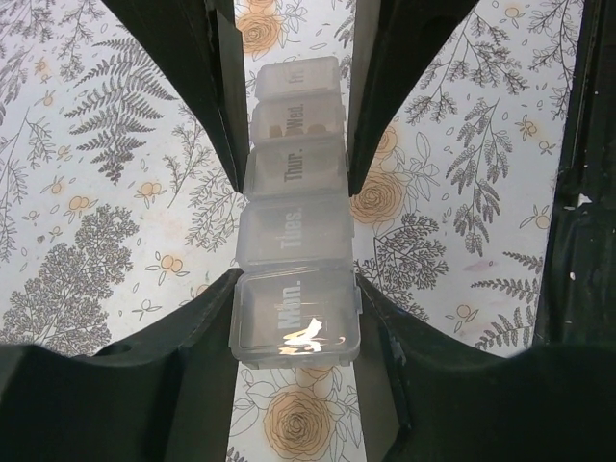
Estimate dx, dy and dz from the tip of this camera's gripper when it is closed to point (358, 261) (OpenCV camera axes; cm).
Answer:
(3.8, -0.1, 8.8)

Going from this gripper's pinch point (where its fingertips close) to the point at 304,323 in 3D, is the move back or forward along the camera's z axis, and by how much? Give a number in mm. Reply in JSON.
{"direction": "back", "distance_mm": 40}

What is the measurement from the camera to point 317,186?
13.9cm

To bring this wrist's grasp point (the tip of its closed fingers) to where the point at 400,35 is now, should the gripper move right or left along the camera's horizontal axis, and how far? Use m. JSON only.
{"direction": "right", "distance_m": 0.025}

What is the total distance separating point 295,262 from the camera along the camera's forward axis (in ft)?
0.399

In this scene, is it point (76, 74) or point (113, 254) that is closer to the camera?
point (113, 254)

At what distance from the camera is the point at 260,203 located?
138 mm

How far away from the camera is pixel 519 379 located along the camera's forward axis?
0.128 feet

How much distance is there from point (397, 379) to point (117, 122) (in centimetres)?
30.7

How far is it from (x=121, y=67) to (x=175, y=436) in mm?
334

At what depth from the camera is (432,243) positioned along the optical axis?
9.16 inches

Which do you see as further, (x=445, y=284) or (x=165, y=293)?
(x=165, y=293)

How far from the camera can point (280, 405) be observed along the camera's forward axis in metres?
0.221

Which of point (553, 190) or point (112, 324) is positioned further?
point (112, 324)

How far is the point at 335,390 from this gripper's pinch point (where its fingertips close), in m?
0.102

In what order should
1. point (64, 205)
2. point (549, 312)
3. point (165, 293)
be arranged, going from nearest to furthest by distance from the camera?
point (549, 312) → point (165, 293) → point (64, 205)

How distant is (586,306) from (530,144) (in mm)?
103

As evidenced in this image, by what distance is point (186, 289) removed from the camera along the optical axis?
25.2 cm

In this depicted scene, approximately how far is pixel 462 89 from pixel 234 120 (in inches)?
7.80

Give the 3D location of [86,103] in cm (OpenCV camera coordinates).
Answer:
(-18.1, -11.0, 31.5)

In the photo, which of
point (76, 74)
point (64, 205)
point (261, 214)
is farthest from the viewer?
point (76, 74)

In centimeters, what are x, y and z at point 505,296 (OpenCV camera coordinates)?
(11.9, 3.6, 21.7)

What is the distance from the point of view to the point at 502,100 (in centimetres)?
25.2

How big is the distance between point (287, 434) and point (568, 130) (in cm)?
25.7

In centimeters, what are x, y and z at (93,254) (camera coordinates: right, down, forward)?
(-15.0, 1.5, 27.2)

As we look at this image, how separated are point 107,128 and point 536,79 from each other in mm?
320

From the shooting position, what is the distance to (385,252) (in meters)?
0.236
